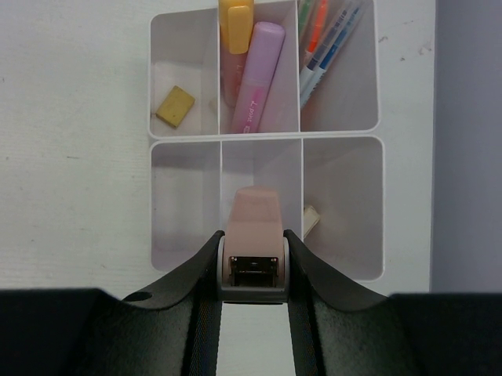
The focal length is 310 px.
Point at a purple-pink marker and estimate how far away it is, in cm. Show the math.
Location: (257, 78)
Opposite edges: (243, 75), (270, 82)
Span in the image = sqrt((270 - 243)**2 + (82 - 75)**2) = 28 px
Physical span ~ 2.3 cm
Distance = focal length * physical span / span in the image = 310 * 2.3 / 28 = 25.5 cm
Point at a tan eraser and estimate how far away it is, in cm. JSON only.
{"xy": [174, 106], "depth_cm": 27.8}
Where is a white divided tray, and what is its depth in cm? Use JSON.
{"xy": [379, 204], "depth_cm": 20.0}
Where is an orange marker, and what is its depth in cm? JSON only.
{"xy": [235, 23], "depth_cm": 20.6}
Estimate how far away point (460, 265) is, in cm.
39.2
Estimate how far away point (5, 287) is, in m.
0.250
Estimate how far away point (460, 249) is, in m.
0.393
